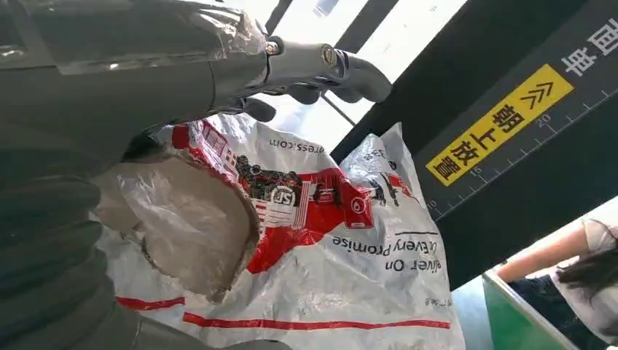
[request] How far back from the lens is the point at 528,55, in millimetres?
[reply] 172
[request] The point at 570,27 nearer to the lens than the point at 521,211? Reply YES or NO.
[reply] YES
[request] Work out how far the point at 521,211 is from the point at 581,80. In millimetres, please.
[reply] 81
